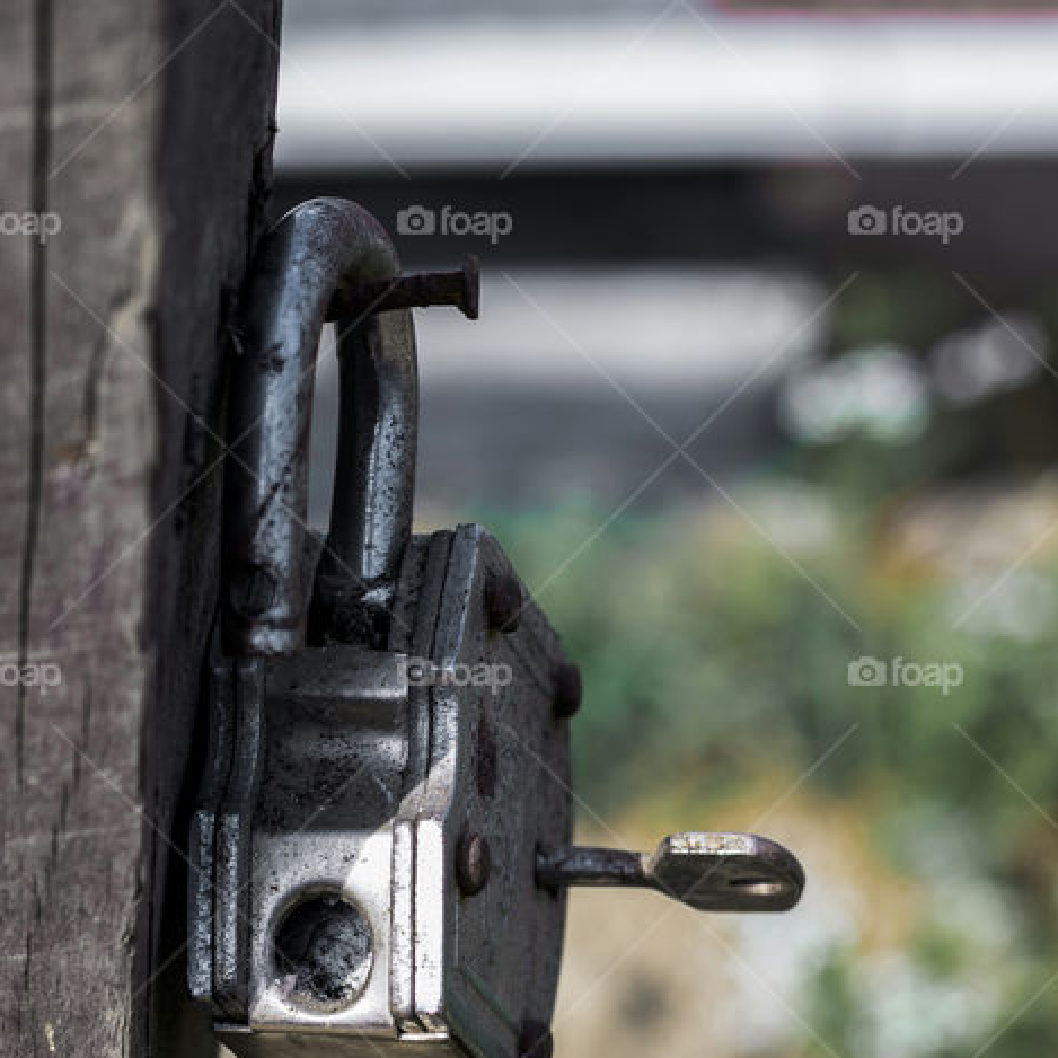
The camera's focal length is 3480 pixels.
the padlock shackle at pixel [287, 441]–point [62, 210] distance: 41 millimetres.
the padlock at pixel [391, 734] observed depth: 351 millimetres.
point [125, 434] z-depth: 314 millimetres.
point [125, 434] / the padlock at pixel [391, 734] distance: 52 millimetres.
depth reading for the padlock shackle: 340 millimetres.
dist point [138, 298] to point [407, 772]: 63 millimetres.
